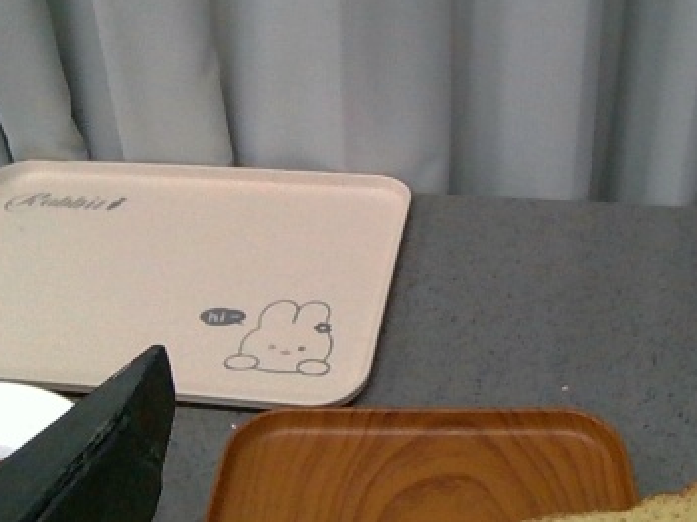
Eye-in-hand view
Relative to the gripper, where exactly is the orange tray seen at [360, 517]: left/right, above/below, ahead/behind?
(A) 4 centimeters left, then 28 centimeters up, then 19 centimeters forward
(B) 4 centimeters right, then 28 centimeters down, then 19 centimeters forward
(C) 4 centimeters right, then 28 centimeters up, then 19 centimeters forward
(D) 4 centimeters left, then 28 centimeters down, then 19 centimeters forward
D
